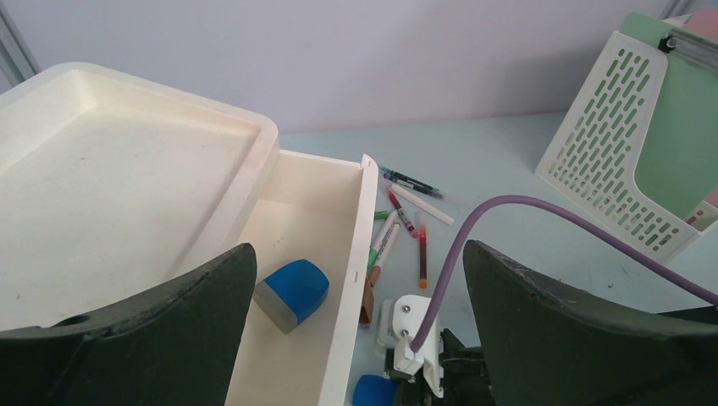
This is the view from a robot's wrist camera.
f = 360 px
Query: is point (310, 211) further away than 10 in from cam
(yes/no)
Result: Yes.
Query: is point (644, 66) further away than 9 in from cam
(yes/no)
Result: Yes.
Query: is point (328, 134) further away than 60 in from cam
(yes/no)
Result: No.
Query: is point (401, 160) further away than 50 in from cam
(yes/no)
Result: No.
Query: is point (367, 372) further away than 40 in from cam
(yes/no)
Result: No.
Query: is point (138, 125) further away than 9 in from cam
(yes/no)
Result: Yes.
